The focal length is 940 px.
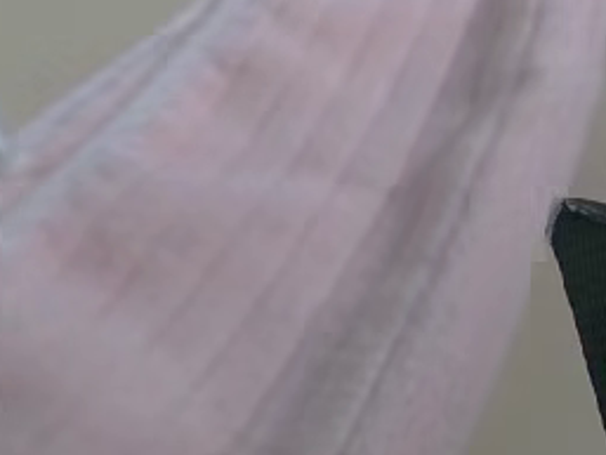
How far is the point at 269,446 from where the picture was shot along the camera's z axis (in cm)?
16.2

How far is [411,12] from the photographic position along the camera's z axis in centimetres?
24.8

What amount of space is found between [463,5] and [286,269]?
10.1 cm

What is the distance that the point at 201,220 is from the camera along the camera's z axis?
19.3cm

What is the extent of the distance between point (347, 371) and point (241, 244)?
0.034m

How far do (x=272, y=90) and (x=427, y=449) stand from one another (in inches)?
3.77

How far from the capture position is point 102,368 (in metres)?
0.166

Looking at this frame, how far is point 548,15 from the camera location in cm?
23.4

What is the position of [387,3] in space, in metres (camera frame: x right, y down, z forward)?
(0.022, -0.059, 0.249)

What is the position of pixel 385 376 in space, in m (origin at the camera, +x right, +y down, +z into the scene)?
(0.014, 0.027, 0.175)

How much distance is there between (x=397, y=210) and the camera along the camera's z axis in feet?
0.670

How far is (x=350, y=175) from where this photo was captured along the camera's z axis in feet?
0.691

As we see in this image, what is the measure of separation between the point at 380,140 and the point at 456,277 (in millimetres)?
44

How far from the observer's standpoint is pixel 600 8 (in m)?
0.238

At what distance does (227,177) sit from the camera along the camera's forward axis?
203 millimetres

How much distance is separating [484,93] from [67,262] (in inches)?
4.20

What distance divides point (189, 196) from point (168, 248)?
0.050ft

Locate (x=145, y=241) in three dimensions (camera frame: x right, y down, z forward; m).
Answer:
(-0.032, 0.003, 0.187)
